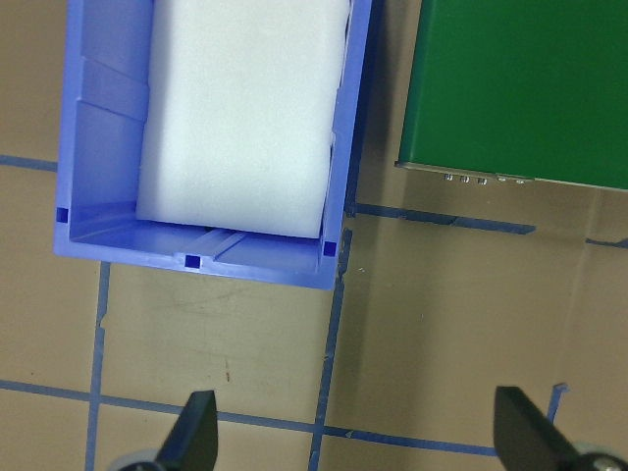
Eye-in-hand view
The nearer to the camera, of point 46,135 and point 359,21, is point 359,21.
Looking through the camera, point 401,235 is about 17.5 inches away.
Looking at point 167,226 and point 143,254, the one further back is point 167,226.
The camera sees point 54,233 at a depth of 12.3 inches.
Measured from the camera, point 476,310 is 17.8 inches away.
The estimated distance from point 476,310 to point 359,21 is 11.7 inches.
